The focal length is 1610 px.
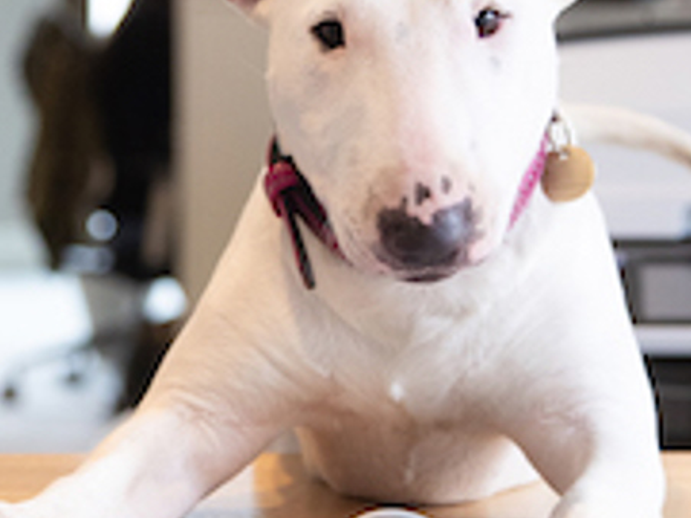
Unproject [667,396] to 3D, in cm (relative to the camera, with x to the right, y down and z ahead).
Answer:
(28, 12, 143)

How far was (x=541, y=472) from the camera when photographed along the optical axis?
3.06ft

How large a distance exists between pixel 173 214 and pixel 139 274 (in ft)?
0.74

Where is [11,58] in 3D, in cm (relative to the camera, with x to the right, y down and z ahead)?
(-143, -86, 695)

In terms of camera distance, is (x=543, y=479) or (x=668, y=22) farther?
(x=668, y=22)

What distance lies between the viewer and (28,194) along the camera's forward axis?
4.19 meters

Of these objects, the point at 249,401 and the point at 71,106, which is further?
the point at 71,106

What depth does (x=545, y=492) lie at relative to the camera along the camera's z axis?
3.31 ft

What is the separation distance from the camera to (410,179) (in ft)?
2.49

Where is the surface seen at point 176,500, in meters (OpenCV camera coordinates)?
(-0.10, 0.14, 0.94)

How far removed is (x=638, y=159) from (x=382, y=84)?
794 millimetres

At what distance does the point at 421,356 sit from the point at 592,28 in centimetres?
79

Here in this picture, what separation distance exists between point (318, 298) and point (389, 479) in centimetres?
14

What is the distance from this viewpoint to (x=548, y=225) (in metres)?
0.88

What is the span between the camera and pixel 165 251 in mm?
4083

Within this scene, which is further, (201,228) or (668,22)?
(201,228)

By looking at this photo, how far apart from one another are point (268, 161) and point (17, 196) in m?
6.27

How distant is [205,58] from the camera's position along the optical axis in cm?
202

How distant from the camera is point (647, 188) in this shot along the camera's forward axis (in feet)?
4.93

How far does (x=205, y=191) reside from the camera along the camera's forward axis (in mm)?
1933

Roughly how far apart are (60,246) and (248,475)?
3173mm

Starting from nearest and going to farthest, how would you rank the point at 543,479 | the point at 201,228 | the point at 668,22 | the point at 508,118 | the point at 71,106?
the point at 508,118, the point at 543,479, the point at 668,22, the point at 201,228, the point at 71,106

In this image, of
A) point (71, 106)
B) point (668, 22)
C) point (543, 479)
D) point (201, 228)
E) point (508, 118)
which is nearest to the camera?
point (508, 118)
